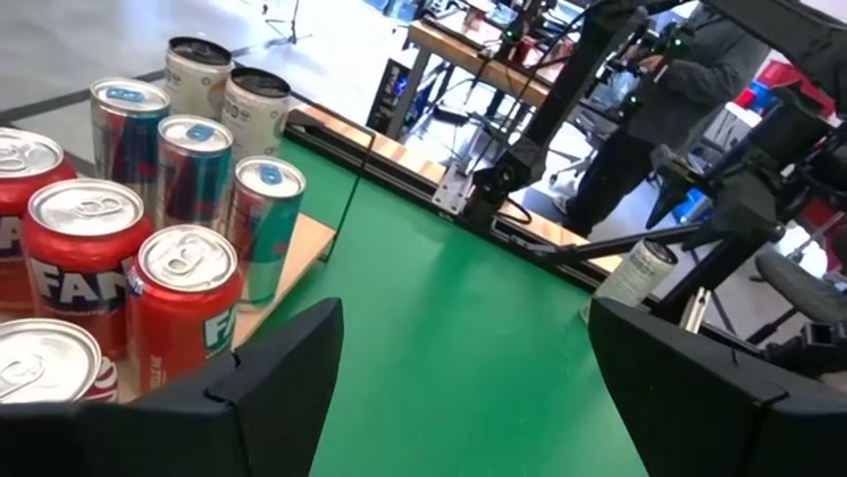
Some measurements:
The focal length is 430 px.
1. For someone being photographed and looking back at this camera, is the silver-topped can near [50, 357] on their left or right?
right
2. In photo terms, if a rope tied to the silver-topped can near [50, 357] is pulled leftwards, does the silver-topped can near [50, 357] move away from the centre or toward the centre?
away from the centre
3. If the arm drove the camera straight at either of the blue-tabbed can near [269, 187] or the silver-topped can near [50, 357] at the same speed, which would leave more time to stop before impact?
the blue-tabbed can
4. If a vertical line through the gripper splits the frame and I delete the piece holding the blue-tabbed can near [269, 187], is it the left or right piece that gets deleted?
left
